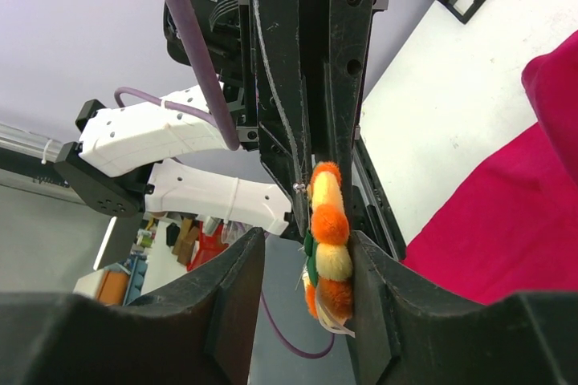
**Question:** Is the shirt at [551, 208] leftwards compared to the claw? (yes/no)
**Answer:** No.

**Question:** How far across, left or right, is the brooch at [329, 228] from the jaws? Tell me briefly.
**Answer:** Close to 0.9 centimetres to the right.

**Question:** How much does the wrist need to advance for the fingertips to be even with the shirt at [551, 208]? Answer in a sentence.
**Answer:** It's 11.8 centimetres.

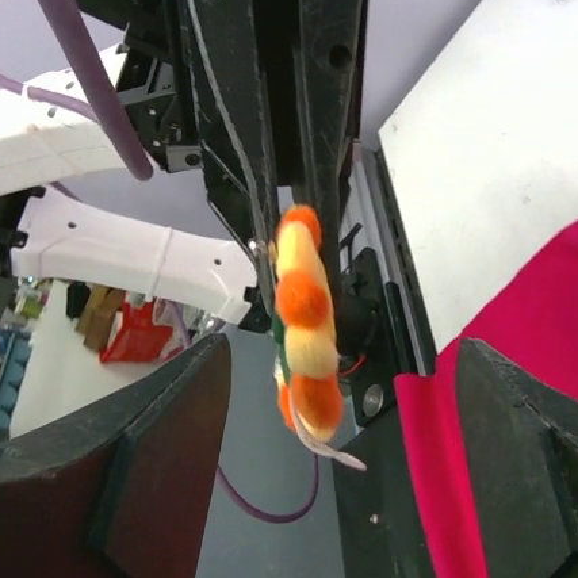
**Question:** How far across, left or right, is the brooch at [305, 316] from the jaws? Tell me briefly.
**Answer:** Close to 0.9 centimetres to the left.

